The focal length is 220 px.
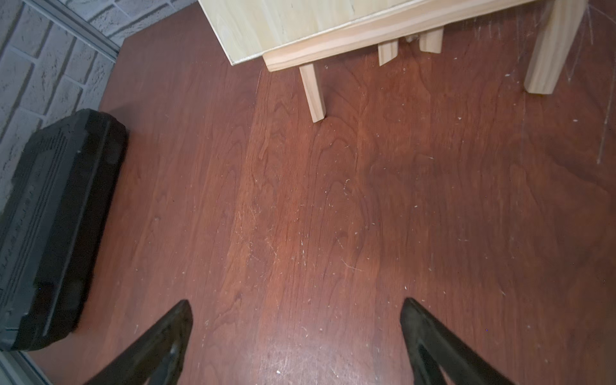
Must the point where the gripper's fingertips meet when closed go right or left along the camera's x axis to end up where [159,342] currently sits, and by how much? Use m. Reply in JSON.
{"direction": "left", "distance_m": 0.048}

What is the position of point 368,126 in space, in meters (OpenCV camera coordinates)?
(0.072, -0.061, 0.222)

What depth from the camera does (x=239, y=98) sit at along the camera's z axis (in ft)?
1.05

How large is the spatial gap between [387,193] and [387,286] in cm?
7.5

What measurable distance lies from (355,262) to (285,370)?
4.48 inches

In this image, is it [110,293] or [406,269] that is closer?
[406,269]

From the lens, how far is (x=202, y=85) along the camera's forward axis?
14.62 inches

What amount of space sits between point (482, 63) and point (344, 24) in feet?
0.45

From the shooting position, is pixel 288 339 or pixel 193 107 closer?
pixel 288 339

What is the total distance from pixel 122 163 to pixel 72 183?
0.265ft

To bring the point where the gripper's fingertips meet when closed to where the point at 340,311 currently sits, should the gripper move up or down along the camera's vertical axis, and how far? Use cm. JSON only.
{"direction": "down", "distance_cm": 5.0}

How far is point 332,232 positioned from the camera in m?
0.21

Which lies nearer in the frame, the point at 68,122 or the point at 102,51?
the point at 68,122

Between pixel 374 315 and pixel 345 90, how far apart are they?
213 millimetres

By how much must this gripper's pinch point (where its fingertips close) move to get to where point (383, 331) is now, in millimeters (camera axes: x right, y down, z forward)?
(68, 56, 79)

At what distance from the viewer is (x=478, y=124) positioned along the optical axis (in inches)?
7.14

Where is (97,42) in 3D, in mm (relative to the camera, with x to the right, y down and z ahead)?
(-562, -383, 601)

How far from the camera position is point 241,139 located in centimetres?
29.8

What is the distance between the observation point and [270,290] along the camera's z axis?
8.83 inches

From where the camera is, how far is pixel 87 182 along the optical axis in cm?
37.2

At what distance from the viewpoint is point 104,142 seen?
1.300ft

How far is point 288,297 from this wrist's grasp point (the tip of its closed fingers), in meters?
0.13

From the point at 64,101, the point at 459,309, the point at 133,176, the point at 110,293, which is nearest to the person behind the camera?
the point at 459,309

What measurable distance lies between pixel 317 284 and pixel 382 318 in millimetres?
61

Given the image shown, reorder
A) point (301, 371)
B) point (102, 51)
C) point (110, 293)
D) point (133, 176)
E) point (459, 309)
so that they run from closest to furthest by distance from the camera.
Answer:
1. point (459, 309)
2. point (301, 371)
3. point (110, 293)
4. point (133, 176)
5. point (102, 51)

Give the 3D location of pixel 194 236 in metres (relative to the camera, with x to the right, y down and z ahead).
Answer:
(-0.139, 0.058, 0.290)

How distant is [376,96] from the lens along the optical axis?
22.7 cm
